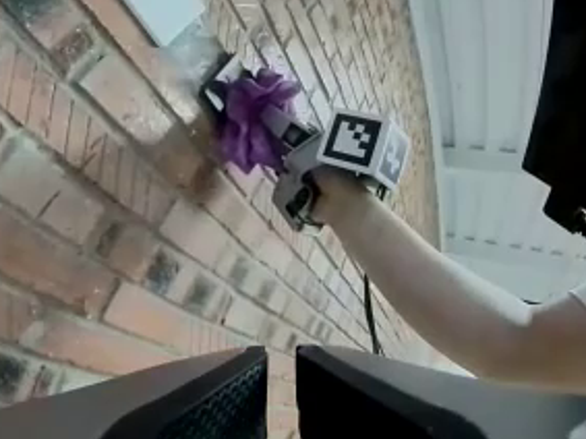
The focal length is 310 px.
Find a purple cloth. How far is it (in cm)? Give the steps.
Position in the image: (247, 143)
Edges: (245, 172), (266, 69)
Apparent span = sqrt((266 - 245)**2 + (172 - 69)**2) = 105 px
True span ~ 15.3 cm
Depth = focal length * true span / apparent span = 310 * 15.3 / 105 = 45.2 cm
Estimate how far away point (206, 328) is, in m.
0.443
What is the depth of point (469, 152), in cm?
209.0
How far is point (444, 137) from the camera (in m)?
2.107
